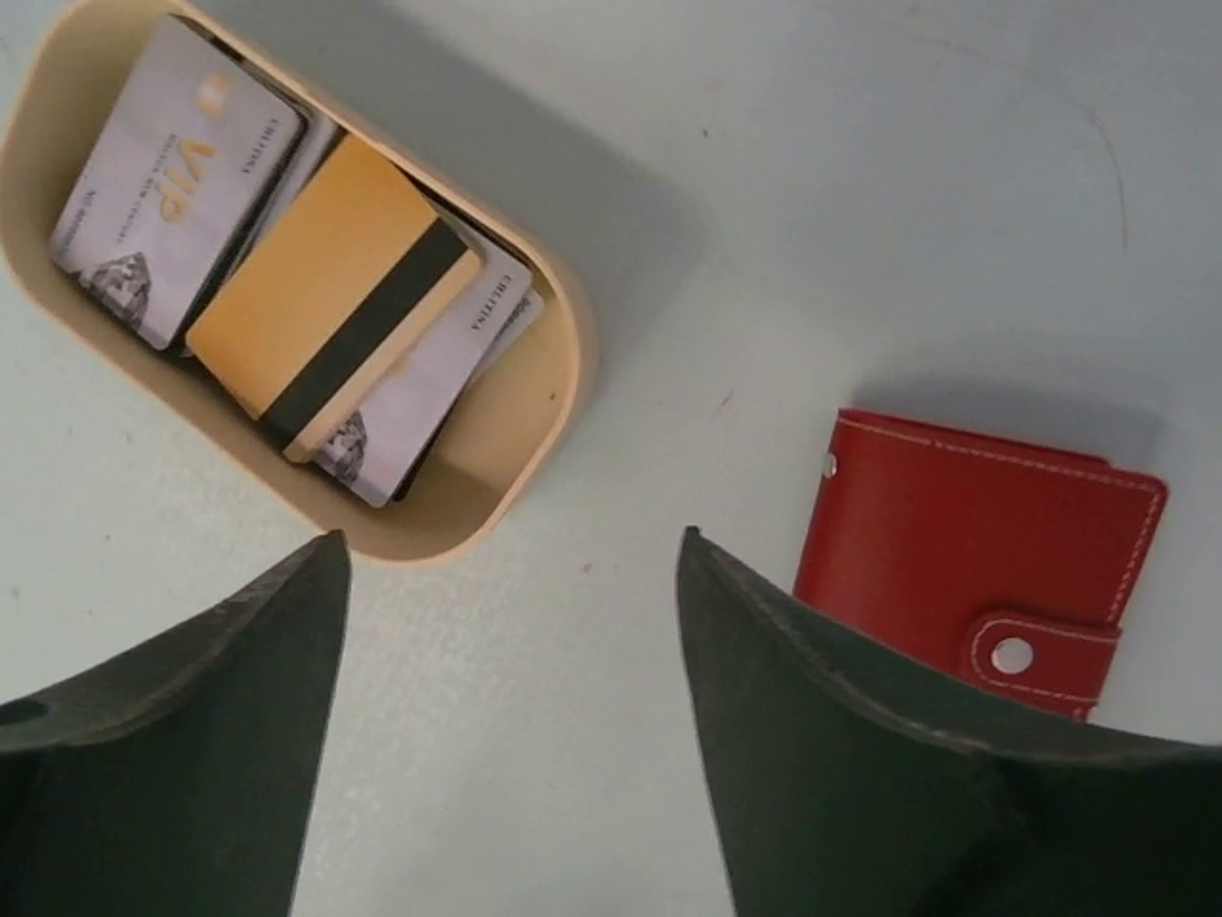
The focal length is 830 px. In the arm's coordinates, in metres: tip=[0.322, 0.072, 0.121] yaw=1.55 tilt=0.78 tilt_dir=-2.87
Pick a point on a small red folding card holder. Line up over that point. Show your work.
Small red folding card holder: pixel (980, 533)
Going straight down, the gripper lands at: (608, 461)
Offset right in the image ≈ 0.101 m
Offset up in the image ≈ -0.011 m
Image right, in the arm's axes = (cos(yaw), sin(yaw)) = (cos(1.55), sin(1.55)) = (0.021, 1.000)
Image up, in the arm's axes = (-sin(yaw), cos(yaw)) = (-1.000, 0.021)
Move = offset right × image right + offset up × image up = 0.101 × (0.021, 1.000) + (-0.011) × (-1.000, 0.021) = (0.013, 0.101) m
New position = tip + move = (0.322, 0.072) + (0.013, 0.101) = (0.335, 0.173) m
Distance to move = √(0.013² + 0.101²) = 0.102 m
Lined up before moving (within 0.02 m)? 0.102 ≥ 0.02, so no
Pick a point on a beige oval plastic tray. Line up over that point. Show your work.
Beige oval plastic tray: pixel (520, 405)
Going straight down, the gripper lands at: (608, 461)
Offset right in the image ≈ -0.027 m
Offset up in the image ≈ 0.017 m
Image right, in the arm's axes = (cos(yaw), sin(yaw)) = (cos(1.55), sin(1.55)) = (0.021, 1.000)
Image up, in the arm's axes = (-sin(yaw), cos(yaw)) = (-1.000, 0.021)
Move = offset right × image right + offset up × image up = -0.027 × (0.021, 1.000) + 0.017 × (-1.000, 0.021) = (-0.018, -0.027) m
New position = tip + move = (0.322, 0.072) + (-0.018, -0.027) = (0.304, 0.045) m
Distance to move = √((-0.018)² + (-0.027)²) = 0.032 m
Lined up before moving (within 0.02 m)? 0.032 ≥ 0.02, so no
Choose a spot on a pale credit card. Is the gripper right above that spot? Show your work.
Pale credit card: pixel (199, 134)
Going straight down, the gripper lands at: (608, 461)
Offset right in the image ≈ -0.118 m
Offset up in the image ≈ 0.098 m
Image right, in the arm's axes = (cos(yaw), sin(yaw)) = (cos(1.55), sin(1.55)) = (0.021, 1.000)
Image up, in the arm's axes = (-sin(yaw), cos(yaw)) = (-1.000, 0.021)
Move = offset right × image right + offset up × image up = -0.118 × (0.021, 1.000) + 0.098 × (-1.000, 0.021) = (-0.100, -0.116) m
New position = tip + move = (0.322, 0.072) + (-0.100, -0.116) = (0.222, -0.044) m
Distance to move = √((-0.100)² + (-0.116)²) = 0.153 m
Lined up (within 0.02 m)? 0.153 ≥ 0.02, so no
